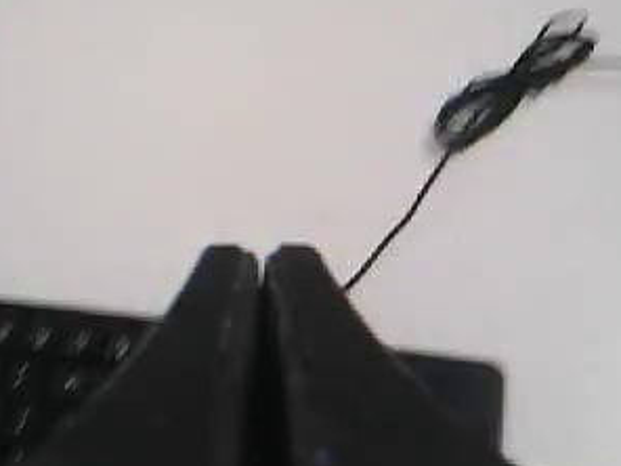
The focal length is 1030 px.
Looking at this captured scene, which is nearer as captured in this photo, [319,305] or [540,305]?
[319,305]

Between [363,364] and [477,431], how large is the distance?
0.339 metres

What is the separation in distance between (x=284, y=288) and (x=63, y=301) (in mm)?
410

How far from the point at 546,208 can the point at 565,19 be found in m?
0.136

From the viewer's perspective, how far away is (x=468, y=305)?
0.473 meters

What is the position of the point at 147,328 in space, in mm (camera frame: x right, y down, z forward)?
(-71, 41, 457)

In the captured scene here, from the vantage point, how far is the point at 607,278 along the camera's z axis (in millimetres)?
474

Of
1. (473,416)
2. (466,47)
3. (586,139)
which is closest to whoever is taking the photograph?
(473,416)

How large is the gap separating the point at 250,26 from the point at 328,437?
0.552m

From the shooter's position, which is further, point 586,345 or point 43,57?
point 43,57

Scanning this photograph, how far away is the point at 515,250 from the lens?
48.9 centimetres

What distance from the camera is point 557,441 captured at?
43.1 centimetres

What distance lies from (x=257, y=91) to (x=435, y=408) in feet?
1.648

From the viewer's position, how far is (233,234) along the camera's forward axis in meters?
0.513

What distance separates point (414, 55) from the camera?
57.8 centimetres

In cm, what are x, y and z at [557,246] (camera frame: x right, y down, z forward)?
(11.2, 0.5, 48.7)

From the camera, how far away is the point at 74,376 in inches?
17.58

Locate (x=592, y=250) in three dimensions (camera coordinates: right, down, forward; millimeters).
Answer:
(127, 7, 483)

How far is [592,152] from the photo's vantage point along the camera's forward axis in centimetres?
52.0

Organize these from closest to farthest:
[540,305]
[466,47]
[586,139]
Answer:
[540,305] → [586,139] → [466,47]

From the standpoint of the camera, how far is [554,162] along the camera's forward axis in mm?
518

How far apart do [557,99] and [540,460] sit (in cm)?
19.9

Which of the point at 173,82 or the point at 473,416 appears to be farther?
the point at 173,82
